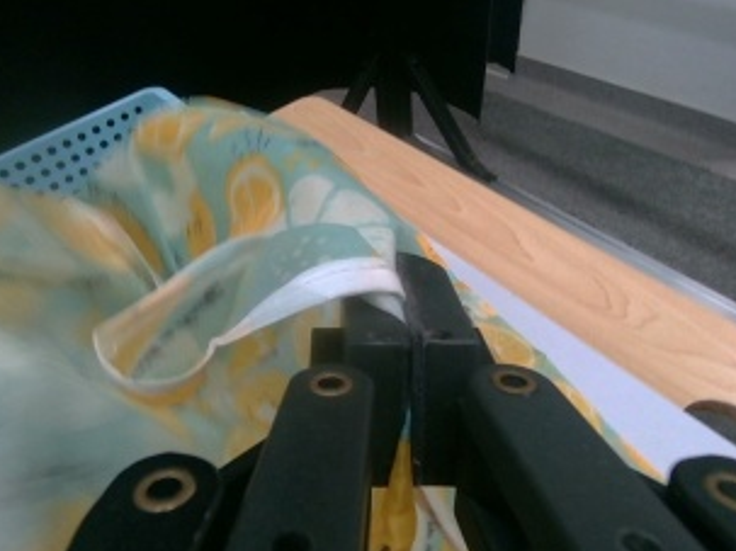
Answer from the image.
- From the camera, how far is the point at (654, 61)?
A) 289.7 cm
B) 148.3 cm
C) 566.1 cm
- B) 148.3 cm
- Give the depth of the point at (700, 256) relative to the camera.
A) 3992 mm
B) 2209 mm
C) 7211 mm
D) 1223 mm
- D) 1223 mm
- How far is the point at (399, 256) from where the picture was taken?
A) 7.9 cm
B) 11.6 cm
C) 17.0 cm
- B) 11.6 cm
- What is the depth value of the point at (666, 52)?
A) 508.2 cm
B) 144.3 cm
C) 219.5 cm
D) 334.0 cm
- B) 144.3 cm
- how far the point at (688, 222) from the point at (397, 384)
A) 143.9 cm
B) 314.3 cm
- A) 143.9 cm
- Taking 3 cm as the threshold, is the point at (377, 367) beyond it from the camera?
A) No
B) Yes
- B) Yes
